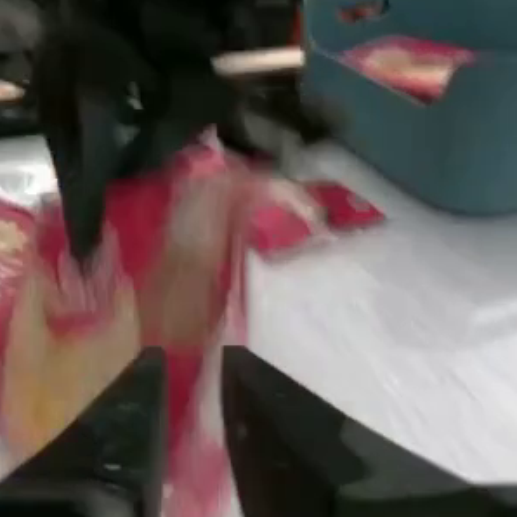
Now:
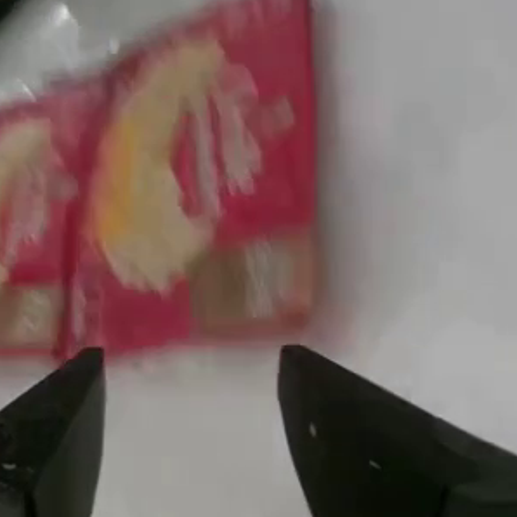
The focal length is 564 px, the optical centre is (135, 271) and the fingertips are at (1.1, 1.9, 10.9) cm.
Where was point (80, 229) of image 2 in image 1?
[15, 325]
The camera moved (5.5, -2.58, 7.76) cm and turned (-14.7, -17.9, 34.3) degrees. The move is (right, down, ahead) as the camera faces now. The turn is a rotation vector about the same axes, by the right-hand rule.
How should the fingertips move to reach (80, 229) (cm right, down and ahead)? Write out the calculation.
Match in image 1: (15, 325)
Lens distortion: small
Corrected for the turn = (15, 325) rotated by (14.7, 17.9, -34.3) degrees = (192, 193)
Disparity in x = 192 − 80 = 112 px
Pixels from centre = 192 − 135 = 57 px
Depth = (focal length × move right − pixels from centre × move ahead) / disparity = (564 × 5.5 − 57 × 7.76) / 112 = (3102 − 442.32) / 112 = 2659.68 / 112 = 23.7 cm
Right of the camera = (x − centre x) × depth / focal length = (80 − 135) × 23.7 / 564 = -2.3 cm
Down from the camera = (y − centre y) × depth / focal length = (229 − 271) × 23.7 / 564 = -1.8 cm
Offset = (right, down, depth) − fingertips = (-2.3, -1.8, 23.7) − (1.1, 1.9, 10.9) = (-3.4, -3.7, 12.8) cm
Between the fingers? no
